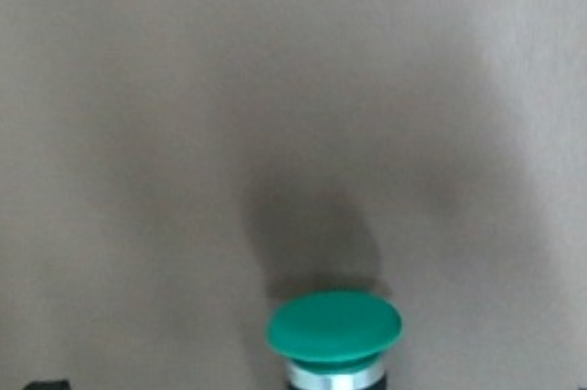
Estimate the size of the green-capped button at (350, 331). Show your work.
Physical span: about 3.8 cm
Opposite edges: (268, 331), (400, 331)
Apparent span = 400 - 268 = 132 px
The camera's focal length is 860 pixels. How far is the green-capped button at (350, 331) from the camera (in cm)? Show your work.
Distance = focal length * physical span / apparent span = 860 * 3.8 / 132 = 24.8 cm
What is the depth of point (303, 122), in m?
0.260
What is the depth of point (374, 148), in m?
0.260
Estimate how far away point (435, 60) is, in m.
0.257
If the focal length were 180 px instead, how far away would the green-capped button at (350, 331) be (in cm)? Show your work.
Distance = focal length * physical span / apparent span = 180 * 3.8 / 132 = 5.2 cm
